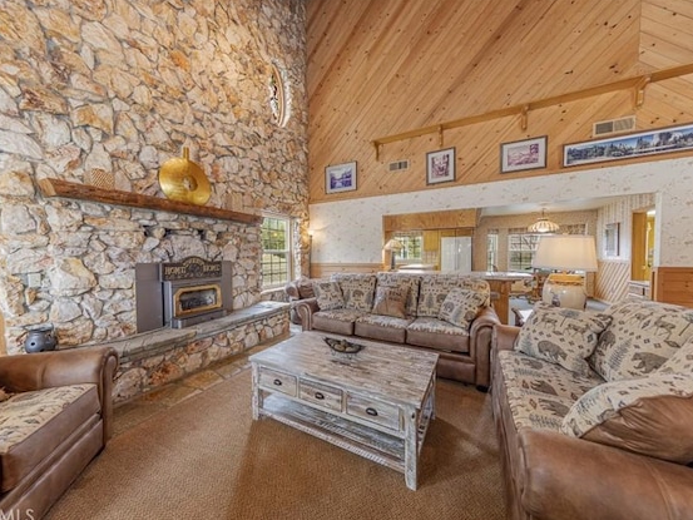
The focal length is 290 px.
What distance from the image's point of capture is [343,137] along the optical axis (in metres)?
5.77

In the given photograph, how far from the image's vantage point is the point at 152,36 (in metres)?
2.96

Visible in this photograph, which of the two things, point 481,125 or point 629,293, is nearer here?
point 481,125

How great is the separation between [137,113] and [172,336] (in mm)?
2286

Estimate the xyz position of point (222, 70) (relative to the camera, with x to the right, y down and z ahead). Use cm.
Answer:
(-168, -253, 377)

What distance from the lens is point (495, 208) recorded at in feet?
16.6

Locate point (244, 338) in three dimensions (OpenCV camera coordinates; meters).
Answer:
(-1.33, 1.02, 3.64)

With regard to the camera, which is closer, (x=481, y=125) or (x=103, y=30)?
(x=103, y=30)

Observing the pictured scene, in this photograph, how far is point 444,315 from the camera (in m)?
3.19

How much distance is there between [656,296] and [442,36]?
4.88 m

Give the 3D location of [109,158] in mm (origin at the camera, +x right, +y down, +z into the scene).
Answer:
(-2253, -958, 2605)

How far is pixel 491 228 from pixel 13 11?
943 centimetres

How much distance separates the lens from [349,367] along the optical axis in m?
1.96

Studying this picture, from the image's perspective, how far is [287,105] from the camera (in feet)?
17.6

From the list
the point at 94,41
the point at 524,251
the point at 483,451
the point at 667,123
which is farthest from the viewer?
the point at 524,251

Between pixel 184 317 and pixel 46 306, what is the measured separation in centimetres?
109

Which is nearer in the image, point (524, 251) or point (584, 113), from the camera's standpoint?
point (584, 113)

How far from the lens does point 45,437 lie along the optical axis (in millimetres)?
1252

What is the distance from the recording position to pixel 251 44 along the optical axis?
14.0 ft

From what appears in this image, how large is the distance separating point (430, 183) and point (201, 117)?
3.71 meters

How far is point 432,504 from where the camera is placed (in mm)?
1497

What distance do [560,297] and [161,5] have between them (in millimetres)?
5090

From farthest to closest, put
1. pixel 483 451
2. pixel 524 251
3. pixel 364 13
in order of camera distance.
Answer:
pixel 524 251
pixel 364 13
pixel 483 451
